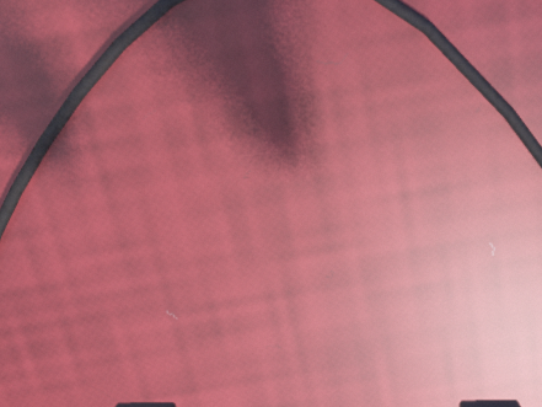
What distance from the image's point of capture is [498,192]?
0.178 meters

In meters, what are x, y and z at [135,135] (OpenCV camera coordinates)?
(-0.034, -0.017, 0.178)

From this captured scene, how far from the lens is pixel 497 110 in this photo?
6.68 inches

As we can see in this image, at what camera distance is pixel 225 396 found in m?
0.199

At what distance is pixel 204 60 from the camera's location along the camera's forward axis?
17.2cm

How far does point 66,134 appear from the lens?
17.9 centimetres

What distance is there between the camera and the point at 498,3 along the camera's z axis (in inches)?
6.47

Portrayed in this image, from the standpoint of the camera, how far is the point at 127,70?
174mm

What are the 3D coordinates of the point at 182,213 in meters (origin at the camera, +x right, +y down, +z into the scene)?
(-0.023, 0.003, 0.184)

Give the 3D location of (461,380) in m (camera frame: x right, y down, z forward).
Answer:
(0.055, 0.051, 0.194)

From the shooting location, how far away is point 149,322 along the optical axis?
19.3cm

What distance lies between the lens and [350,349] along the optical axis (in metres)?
0.193
